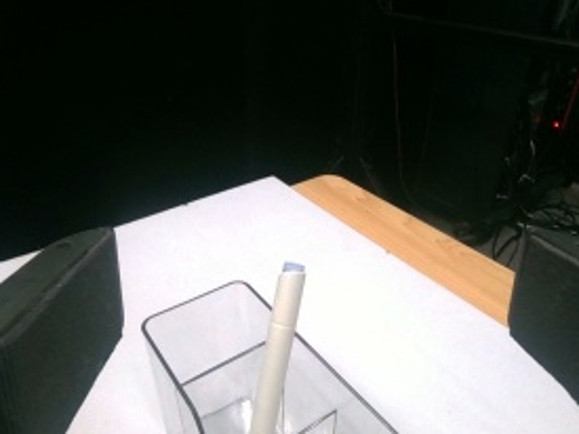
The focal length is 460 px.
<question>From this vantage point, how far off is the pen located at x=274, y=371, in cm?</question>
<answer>21.7 cm</answer>
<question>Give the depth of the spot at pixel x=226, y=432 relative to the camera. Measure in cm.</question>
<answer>22.7 cm</answer>
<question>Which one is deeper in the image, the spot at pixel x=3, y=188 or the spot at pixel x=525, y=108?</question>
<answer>the spot at pixel x=525, y=108</answer>
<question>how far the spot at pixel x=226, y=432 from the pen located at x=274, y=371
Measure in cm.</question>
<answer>4.4 cm</answer>
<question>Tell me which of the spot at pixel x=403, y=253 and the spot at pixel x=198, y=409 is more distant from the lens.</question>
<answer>the spot at pixel x=403, y=253</answer>
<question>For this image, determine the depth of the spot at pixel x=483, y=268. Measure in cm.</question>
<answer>47.1 cm</answer>
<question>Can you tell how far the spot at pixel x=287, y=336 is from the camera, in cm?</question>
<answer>21.7 cm</answer>
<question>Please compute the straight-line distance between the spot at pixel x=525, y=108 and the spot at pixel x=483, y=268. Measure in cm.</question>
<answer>148.2 cm</answer>
